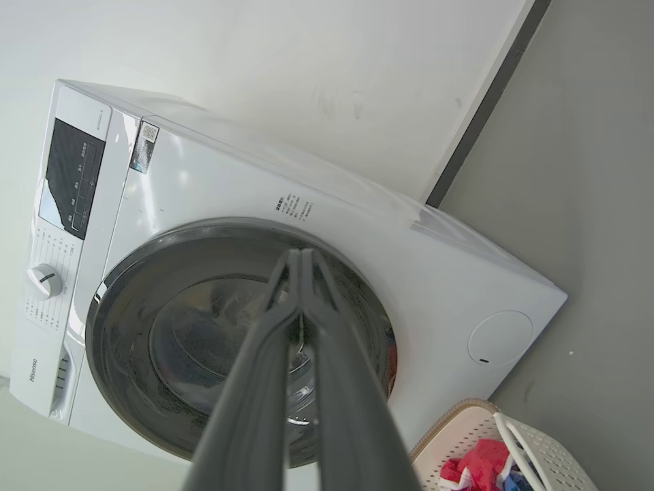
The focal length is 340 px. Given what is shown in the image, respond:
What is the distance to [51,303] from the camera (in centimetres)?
51.0

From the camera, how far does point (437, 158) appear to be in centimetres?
106.0

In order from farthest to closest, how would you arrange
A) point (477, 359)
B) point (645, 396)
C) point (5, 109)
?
point (5, 109) > point (477, 359) > point (645, 396)

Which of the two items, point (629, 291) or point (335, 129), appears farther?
point (335, 129)

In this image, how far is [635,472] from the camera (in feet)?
1.397

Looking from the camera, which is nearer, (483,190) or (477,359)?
(477,359)

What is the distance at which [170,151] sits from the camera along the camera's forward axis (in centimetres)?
42.5

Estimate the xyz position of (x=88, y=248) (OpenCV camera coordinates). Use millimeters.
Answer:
(-361, 5, 475)

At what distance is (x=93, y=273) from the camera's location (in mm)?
488

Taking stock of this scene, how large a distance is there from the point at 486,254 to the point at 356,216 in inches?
8.76

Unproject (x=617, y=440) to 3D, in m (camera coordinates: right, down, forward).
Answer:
(0.385, 0.258, 0.460)

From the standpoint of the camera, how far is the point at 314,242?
450mm

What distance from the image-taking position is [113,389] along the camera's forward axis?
0.523 meters

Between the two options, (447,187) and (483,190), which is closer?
(483,190)

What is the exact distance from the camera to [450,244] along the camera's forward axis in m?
0.513

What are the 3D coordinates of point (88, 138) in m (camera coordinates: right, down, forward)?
(-0.325, -0.147, 0.424)

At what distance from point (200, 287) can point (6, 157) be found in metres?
0.953

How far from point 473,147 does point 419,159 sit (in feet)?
0.529

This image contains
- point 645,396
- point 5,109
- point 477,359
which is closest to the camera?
point 645,396

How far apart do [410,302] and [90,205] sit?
0.501m

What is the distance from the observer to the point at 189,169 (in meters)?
0.433

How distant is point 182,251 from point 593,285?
0.640m

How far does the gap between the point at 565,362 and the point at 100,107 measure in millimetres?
793
